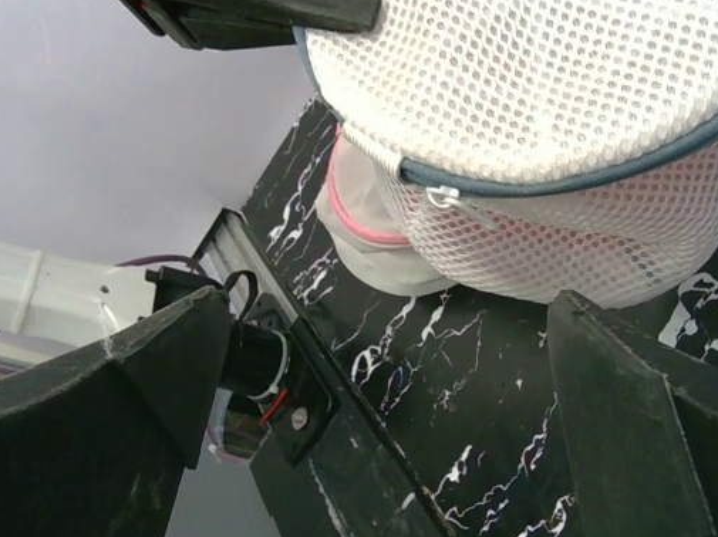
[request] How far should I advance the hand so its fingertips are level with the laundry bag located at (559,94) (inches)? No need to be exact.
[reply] 2in or so.
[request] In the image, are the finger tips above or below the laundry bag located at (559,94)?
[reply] In the image, the finger tips are below the laundry bag located at (559,94).
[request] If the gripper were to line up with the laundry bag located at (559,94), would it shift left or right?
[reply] Right, judging by the image.
